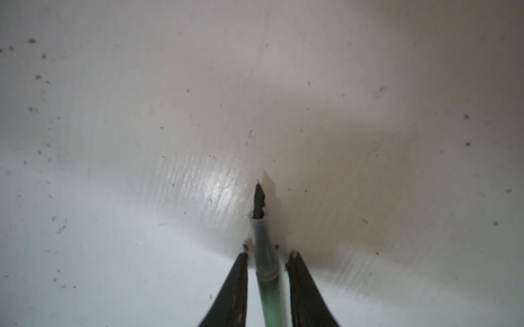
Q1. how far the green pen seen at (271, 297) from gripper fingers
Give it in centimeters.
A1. My estimate: 2.1cm.

